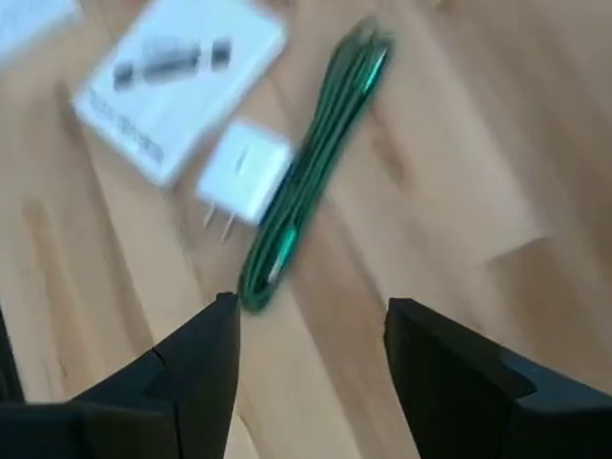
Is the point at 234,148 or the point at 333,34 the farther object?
the point at 333,34

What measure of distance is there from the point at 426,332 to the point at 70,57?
0.31 metres

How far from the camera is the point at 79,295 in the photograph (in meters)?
0.26

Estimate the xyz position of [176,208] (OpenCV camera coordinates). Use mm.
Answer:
(-79, -13, 262)

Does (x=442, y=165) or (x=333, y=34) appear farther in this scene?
(x=333, y=34)

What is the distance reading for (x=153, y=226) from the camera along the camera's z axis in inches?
10.35

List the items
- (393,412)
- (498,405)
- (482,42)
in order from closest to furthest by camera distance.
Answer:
(498,405) → (393,412) → (482,42)

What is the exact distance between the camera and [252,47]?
254 millimetres

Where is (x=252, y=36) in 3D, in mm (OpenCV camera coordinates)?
(-31, -113, 255)

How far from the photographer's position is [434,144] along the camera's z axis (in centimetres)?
24.4

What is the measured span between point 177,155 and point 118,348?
122mm

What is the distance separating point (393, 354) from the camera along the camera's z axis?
98mm

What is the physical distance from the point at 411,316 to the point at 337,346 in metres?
0.15

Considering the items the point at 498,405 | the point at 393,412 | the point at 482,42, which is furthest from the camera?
the point at 482,42

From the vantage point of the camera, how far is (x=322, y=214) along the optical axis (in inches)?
9.77

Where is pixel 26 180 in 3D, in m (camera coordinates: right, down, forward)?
(-0.189, -0.033, 0.282)

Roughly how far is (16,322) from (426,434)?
280 millimetres

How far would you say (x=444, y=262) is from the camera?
235 millimetres

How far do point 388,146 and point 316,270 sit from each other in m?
0.08

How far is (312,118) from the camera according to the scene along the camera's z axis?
0.26 meters

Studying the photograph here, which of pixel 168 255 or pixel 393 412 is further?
pixel 168 255

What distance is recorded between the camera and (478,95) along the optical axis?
0.24m

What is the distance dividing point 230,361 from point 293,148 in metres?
0.18
